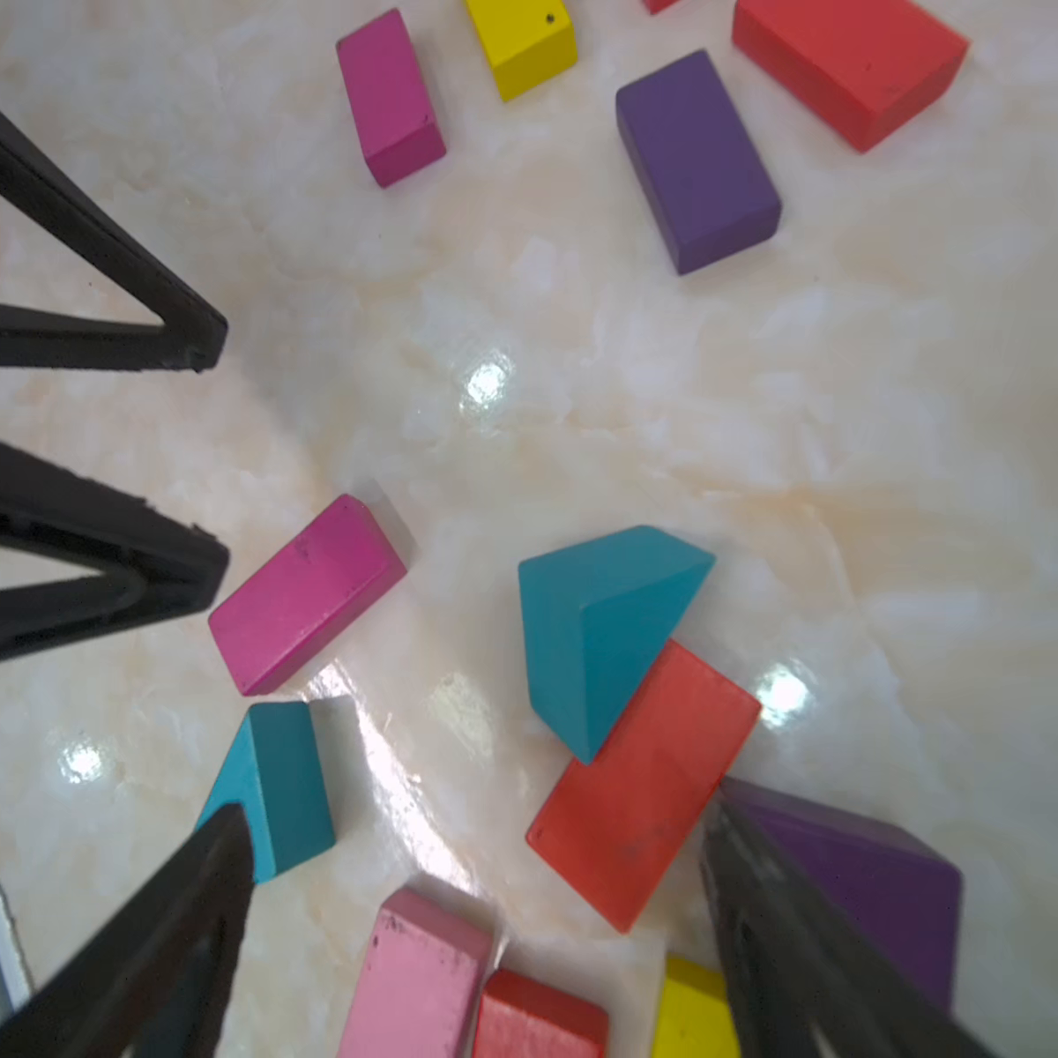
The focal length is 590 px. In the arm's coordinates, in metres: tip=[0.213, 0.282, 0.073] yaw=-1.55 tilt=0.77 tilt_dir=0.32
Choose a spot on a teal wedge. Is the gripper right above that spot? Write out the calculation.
Teal wedge: pixel (279, 788)
Spot straight below the gripper: (548, 778)
Offset right in the picture: about -0.067 m
Offset up in the picture: about -0.002 m
Picture right, in the arm's axes = (cos(yaw), sin(yaw)) = (cos(-1.55), sin(-1.55)) = (0.021, -1.000)
Picture up, in the arm's axes = (-sin(yaw), cos(yaw)) = (1.000, 0.021)
Move = offset right * picture right + offset up * picture up = -0.067 * (0.021, -1.000) + (-0.002) * (1.000, 0.021) = (-0.003, 0.067) m
Target = tip + move = (0.213, 0.282) + (-0.003, 0.067) = (0.210, 0.349) m
Length of the move = sqrt((-0.003)^2 + 0.067^2) = 0.067 m
Lined up (within 0.02 m)? 0.067 >= 0.02, so no
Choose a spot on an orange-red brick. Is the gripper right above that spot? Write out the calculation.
Orange-red brick: pixel (647, 788)
Spot straight below the gripper: (548, 778)
Offset right in the picture: about 0.026 m
Offset up in the picture: about 0.001 m
Picture right, in the arm's axes = (cos(yaw), sin(yaw)) = (cos(-1.55), sin(-1.55)) = (0.021, -1.000)
Picture up, in the arm's axes = (-sin(yaw), cos(yaw)) = (1.000, 0.021)
Move = offset right * picture right + offset up * picture up = 0.026 * (0.021, -1.000) + 0.001 * (1.000, 0.021) = (0.002, -0.026) m
Target = tip + move = (0.213, 0.282) + (0.002, -0.026) = (0.215, 0.256) m
Length of the move = sqrt(0.002^2 + (-0.026)^2) = 0.026 m
Lined up (within 0.02 m)? 0.026 >= 0.02, so no
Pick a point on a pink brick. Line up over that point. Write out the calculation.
Pink brick: pixel (422, 980)
Spot straight below the gripper: (548, 778)
Offset right in the picture: about -0.028 m
Offset up in the picture: about -0.040 m
Picture right, in the arm's axes = (cos(yaw), sin(yaw)) = (cos(-1.55), sin(-1.55)) = (0.021, -1.000)
Picture up, in the arm's axes = (-sin(yaw), cos(yaw)) = (1.000, 0.021)
Move = offset right * picture right + offset up * picture up = -0.028 * (0.021, -1.000) + (-0.040) * (1.000, 0.021) = (-0.041, 0.027) m
Target = tip + move = (0.213, 0.282) + (-0.041, 0.027) = (0.172, 0.309) m
Length of the move = sqrt((-0.041)^2 + 0.027^2) = 0.049 m
Lined up before moving (within 0.02 m)? 0.049 >= 0.02, so no
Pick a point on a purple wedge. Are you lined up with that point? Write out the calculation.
Purple wedge: pixel (867, 870)
Spot straight below the gripper: (548, 778)
Offset right in the picture: about 0.066 m
Offset up in the picture: about -0.007 m
Picture right, in the arm's axes = (cos(yaw), sin(yaw)) = (cos(-1.55), sin(-1.55)) = (0.021, -1.000)
Picture up, in the arm's axes = (-sin(yaw), cos(yaw)) = (1.000, 0.021)
Move = offset right * picture right + offset up * picture up = 0.066 * (0.021, -1.000) + (-0.007) * (1.000, 0.021) = (-0.006, -0.066) m
Target = tip + move = (0.213, 0.282) + (-0.006, -0.066) = (0.207, 0.216) m
Length of the move = sqrt((-0.006)^2 + (-0.066)^2) = 0.066 m
Lined up (within 0.02 m)? 0.066 >= 0.02, so no
